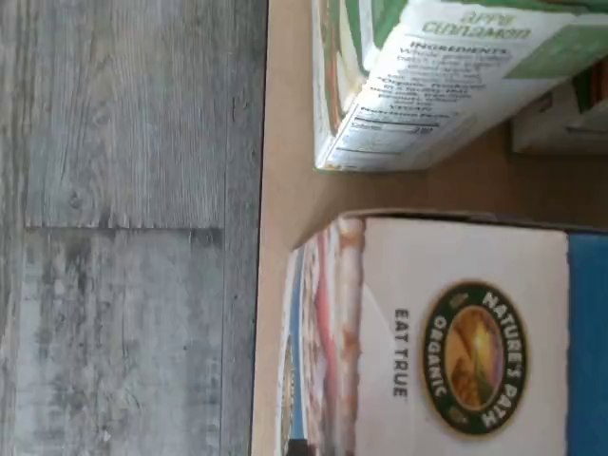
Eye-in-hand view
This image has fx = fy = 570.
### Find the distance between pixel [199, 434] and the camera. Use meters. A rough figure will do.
0.38m

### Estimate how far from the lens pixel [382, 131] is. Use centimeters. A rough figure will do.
23cm

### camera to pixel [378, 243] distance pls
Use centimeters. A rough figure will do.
11cm

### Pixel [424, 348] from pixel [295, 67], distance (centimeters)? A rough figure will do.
24cm

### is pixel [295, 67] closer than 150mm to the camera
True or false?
false

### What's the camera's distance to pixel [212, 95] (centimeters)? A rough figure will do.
40cm

